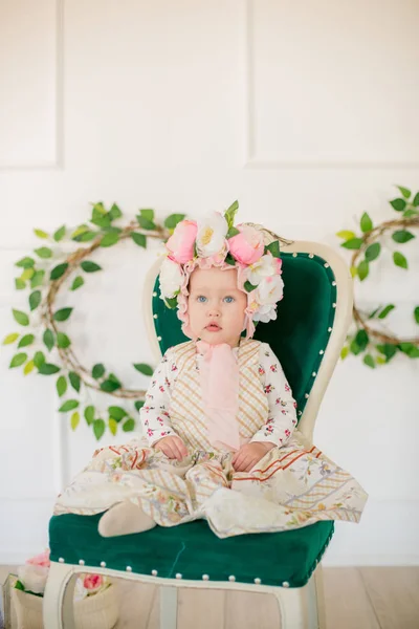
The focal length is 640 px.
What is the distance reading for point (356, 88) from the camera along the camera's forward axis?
2.32 meters

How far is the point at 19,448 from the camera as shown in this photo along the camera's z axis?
7.92 ft

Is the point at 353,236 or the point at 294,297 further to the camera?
the point at 353,236

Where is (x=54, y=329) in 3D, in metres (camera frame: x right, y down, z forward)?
(-0.58, 0.06, 2.39)

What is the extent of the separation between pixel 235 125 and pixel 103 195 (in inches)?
21.7

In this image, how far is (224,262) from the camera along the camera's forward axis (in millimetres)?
1574

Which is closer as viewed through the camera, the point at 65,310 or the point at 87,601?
the point at 87,601

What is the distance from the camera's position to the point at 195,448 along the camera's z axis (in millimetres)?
1553

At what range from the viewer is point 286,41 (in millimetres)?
2328

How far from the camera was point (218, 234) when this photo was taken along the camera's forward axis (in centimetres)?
155

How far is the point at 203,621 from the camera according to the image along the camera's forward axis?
75.7 inches

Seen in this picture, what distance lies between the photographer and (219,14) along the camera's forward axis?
233cm

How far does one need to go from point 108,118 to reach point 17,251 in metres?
0.60

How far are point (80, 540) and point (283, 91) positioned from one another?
1.74 meters

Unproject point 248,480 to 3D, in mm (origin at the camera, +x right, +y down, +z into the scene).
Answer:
(82, 347, 1335)

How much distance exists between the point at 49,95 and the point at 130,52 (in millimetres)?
338

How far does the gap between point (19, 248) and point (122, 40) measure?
33.8 inches

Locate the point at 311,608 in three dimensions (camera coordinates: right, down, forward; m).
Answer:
(0.25, 0.72, 1.56)

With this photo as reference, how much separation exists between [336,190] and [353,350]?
1.93 ft

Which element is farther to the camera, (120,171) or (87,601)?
(120,171)

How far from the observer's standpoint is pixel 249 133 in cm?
232
